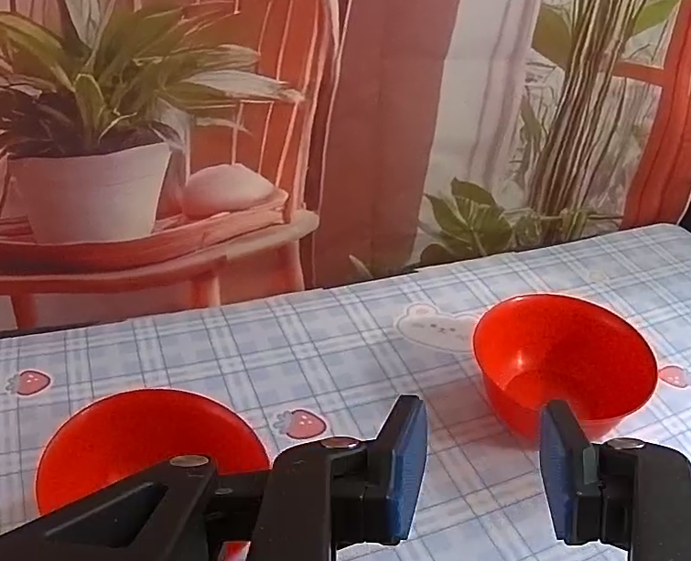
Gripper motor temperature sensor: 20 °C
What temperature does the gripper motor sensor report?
The gripper motor sensor reports 20 °C.
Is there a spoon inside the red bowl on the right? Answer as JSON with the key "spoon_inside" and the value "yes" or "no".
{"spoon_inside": "no"}
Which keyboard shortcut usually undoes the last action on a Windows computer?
Ctrl+Z
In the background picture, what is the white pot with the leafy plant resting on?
A wooden chair
Estimate how far point (661, 148) lies from the blue plaid cloth at (399, 327) in the physical scene. Use cm. A rough figure will do. Leave out the unit.
45
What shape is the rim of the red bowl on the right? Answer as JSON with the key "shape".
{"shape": "round"}
